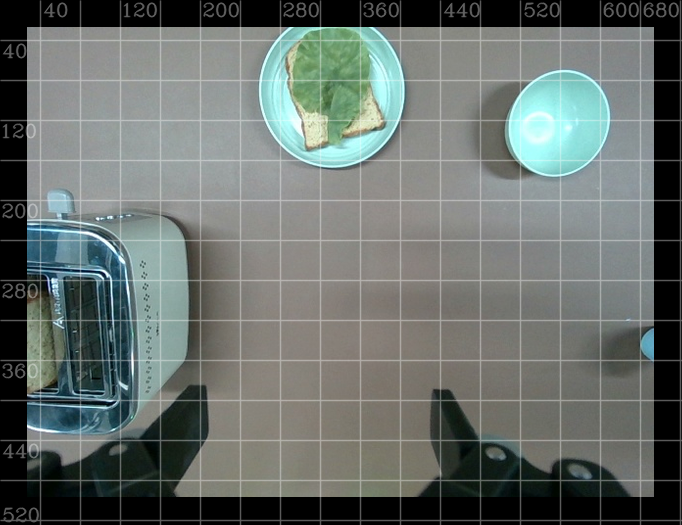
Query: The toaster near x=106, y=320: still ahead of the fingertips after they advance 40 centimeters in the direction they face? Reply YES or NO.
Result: NO
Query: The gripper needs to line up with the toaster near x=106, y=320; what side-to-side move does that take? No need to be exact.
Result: left by 25 centimeters
